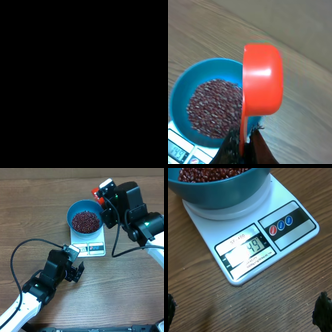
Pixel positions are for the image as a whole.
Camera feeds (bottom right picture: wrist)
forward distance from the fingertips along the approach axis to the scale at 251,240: 12.1 cm
